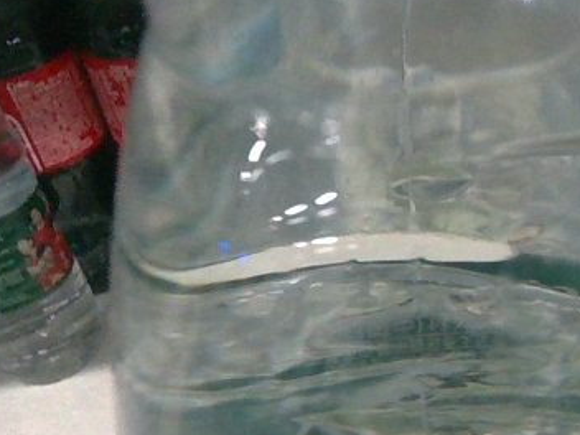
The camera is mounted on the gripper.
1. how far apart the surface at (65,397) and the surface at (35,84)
0.176 meters.
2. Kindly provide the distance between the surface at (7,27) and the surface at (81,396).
0.205 meters.
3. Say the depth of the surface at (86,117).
0.402 meters.
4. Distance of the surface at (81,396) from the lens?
0.392 meters.
